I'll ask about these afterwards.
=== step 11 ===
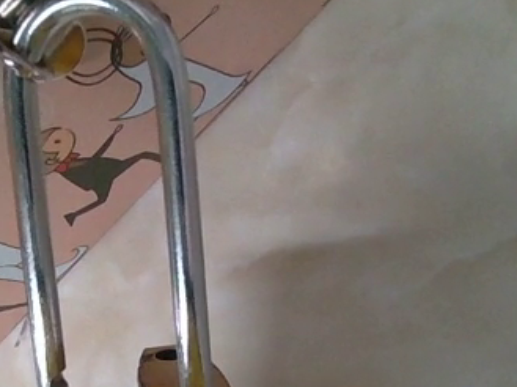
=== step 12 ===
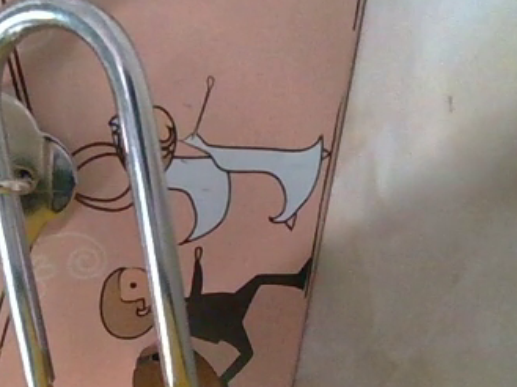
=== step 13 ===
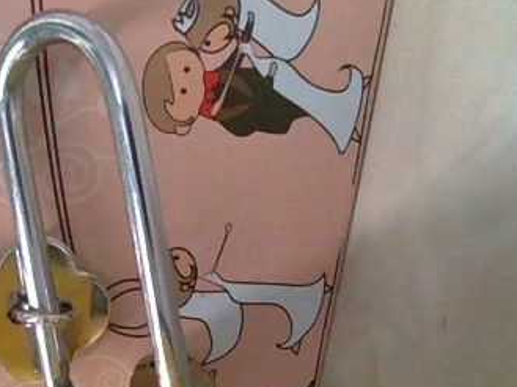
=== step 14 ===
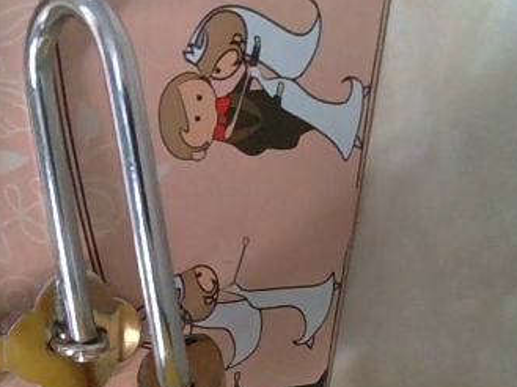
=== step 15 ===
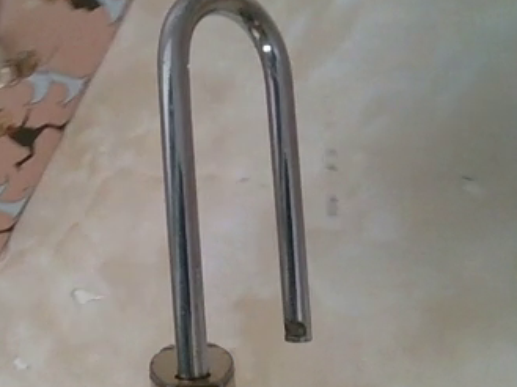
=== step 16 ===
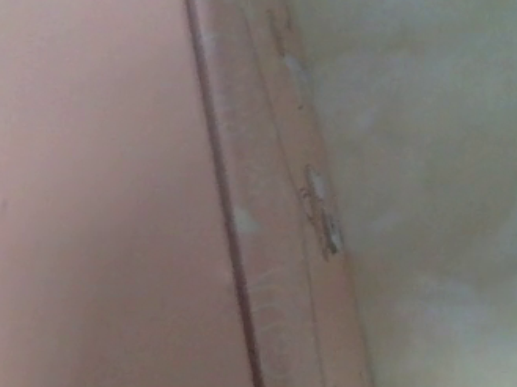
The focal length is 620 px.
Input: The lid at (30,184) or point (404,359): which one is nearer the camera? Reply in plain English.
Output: When the lid at (30,184) and point (404,359) are compared by distance to the camera, the closer is the lid at (30,184).
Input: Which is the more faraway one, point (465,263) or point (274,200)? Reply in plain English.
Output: As for point (465,263) and point (274,200), the farther away is point (465,263).
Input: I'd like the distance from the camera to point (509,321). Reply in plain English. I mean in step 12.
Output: The z-distance from the camera to point (509,321) is 7.1 cm.
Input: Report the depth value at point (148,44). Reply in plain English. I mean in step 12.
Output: The distance from the camera to point (148,44) is 9.7 cm.
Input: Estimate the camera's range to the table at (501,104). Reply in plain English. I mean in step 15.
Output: In camera coordinates, the table at (501,104) has a depth of 17.3 cm.
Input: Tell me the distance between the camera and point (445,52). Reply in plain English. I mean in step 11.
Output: The picture puts point (445,52) at a depth of 10.6 cm.
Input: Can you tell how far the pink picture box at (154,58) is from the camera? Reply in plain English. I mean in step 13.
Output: Along the camera's viewing axis, the pink picture box at (154,58) is 10.2 cm out.
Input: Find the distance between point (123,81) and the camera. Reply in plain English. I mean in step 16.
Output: Point (123,81) has a depth from the camera of 9.2 cm.
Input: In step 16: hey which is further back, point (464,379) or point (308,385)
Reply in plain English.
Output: Out of point (464,379) and point (308,385), the one further from the camera is point (464,379).
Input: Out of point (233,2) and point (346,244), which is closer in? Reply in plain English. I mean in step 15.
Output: Of point (233,2) and point (346,244), the lower depth value goes to point (233,2).
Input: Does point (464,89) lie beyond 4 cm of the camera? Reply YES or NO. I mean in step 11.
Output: YES.
